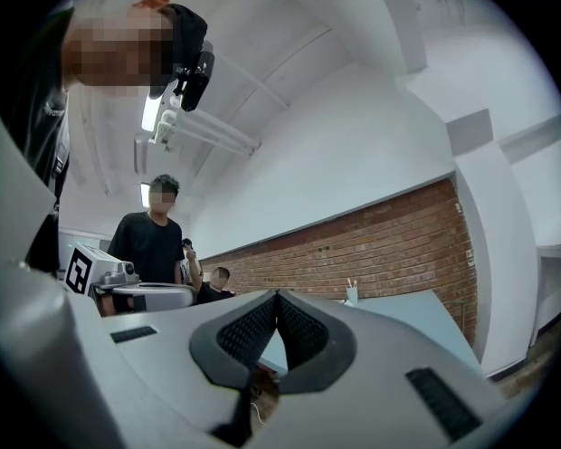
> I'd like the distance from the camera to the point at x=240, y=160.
about 221.5 centimetres
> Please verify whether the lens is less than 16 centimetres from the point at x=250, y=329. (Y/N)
Y
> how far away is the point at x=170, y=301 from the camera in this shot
about 11.7 centimetres
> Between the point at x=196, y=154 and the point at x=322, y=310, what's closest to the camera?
the point at x=322, y=310
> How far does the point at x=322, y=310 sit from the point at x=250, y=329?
about 4.4 centimetres
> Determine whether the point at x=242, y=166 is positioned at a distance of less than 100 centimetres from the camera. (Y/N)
N
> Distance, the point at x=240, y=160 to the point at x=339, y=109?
about 173.7 centimetres
